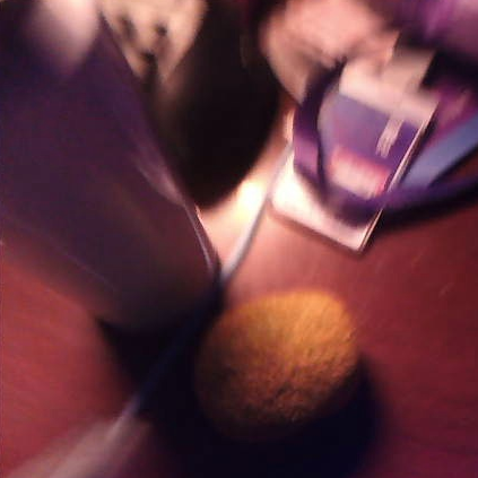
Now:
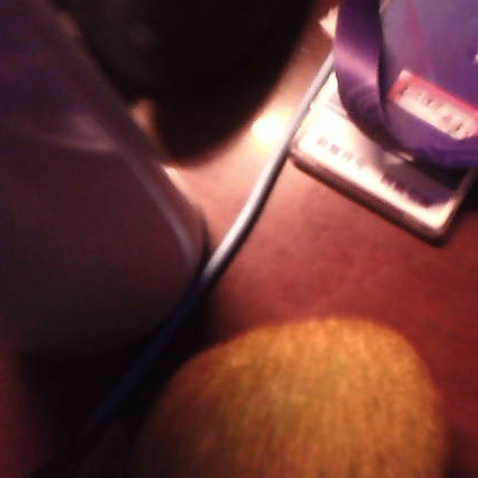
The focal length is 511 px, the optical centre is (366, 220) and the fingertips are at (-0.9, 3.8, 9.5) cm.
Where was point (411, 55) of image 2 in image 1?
[338, 149]
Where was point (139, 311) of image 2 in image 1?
[186, 298]
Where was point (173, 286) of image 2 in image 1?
[202, 285]
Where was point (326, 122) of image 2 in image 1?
[288, 190]
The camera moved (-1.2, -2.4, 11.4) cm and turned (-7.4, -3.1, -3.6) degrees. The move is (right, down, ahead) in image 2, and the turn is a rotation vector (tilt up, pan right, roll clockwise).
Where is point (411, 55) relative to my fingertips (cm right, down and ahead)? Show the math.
Match in image 1: (338, 149)
Lens distortion: small
Corrected for the turn = (338, 149) rotated by (7.4, 3.1, 3.6) degrees = (372, 79)
Disparity in x = 372 - 411 = -39 px
Pixels from centre = 372 - 366 = 6 px
Depth = (focal length * move right - pixels from centre * move ahead) / disparity = (511 * (-1.2) - 6 * 11.4) / (-39) = (-613.2 - 68.4) / (-39) = -681.6 / (-39) = 17.5 cm
Right of the camera = (x - centre x) * depth / focal length = (411 - 366) * 17.5 / 511 = 1.5 cm
Down from the camera = (y - centre y) * depth / focal length = (55 - 220) * 17.5 / 511 = -5.7 cm
Offset = (right, down, depth) - fingertips = (1.5, -5.7, 17.5) - (-0.9, 3.8, 9.5) = (2.4, -9.5, 8.0) cm
Between the fingers? no
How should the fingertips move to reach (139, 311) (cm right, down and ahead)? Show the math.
Match in image 1: (186, 298)
Lens distortion: small
Corrected for the turn = (186, 298) rotated by (7.4, 3.1, 3.6) degrees = (216, 220)
Disparity in y = 220 - 311 = -91 px
Pixels from centre = 220 - 220 = 0 px
Depth = (focal length * move down - pixels from centre * move ahead) / disparity = (511 * (-2.4) - 0 * 11.4) / (-91) = (-1226.4 - 0) / (-91) = -1226.4 / (-91) = 13.5 cm
Right of the camera = (x - centre x) * depth / focal length = (139 - 366) * 13.5 / 511 = -6.0 cm
Down from the camera = (y - centre y) * depth / focal length = (311 - 220) * 13.5 / 511 = 2.4 cm
Offset = (right, down, depth) - fingertips = (-6.0, 2.4, 13.5) - (-0.9, 3.8, 9.5) = (-5.1, -1.4, 4.0) cm
Between the fingers? no
